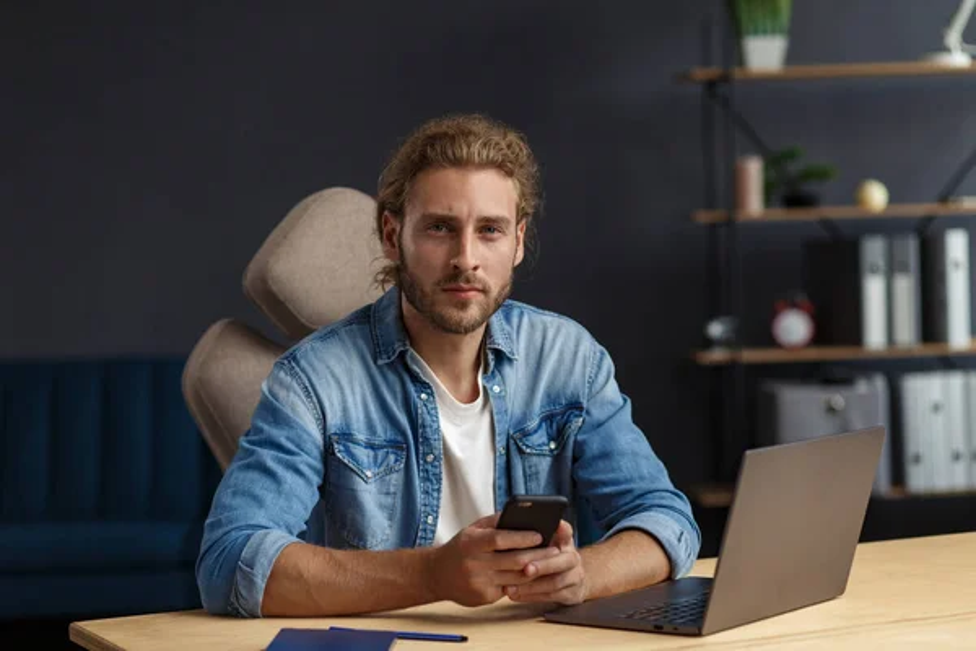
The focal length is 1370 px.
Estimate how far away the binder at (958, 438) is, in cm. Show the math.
Endpoints: (952, 371), (961, 491)
Real span ≈ 38.3 cm
Span in pixels = √((961 - 952)² + (491 - 371)²) = 120 px
Distance from the camera = focal length · real span / span in pixels = 1370 · 38.3 / 120 = 437.3 cm
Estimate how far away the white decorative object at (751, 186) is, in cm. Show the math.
Endpoints: (749, 154), (750, 217)
Real span ≈ 20.0 cm
Span in pixels = √((750 - 749)² + (217 - 154)²) = 63 px
Distance from the camera = focal length · real span / span in pixels = 1370 · 20.0 / 63 = 434.9 cm
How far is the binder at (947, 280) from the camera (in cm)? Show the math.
Endpoints: (946, 227), (948, 345)
Real span ≈ 37.5 cm
Span in pixels = √((948 - 946)² + (345 - 227)²) = 118 px
Distance from the camera = focal length · real span / span in pixels = 1370 · 37.5 / 118 = 435.4 cm
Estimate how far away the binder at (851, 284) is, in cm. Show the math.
Endpoints: (847, 237), (847, 345)
Real span ≈ 34.2 cm
Span in pixels = 345 - 237 = 108 px
Distance from the camera = focal length · real span / span in pixels = 1370 · 34.2 / 108 = 433.8 cm
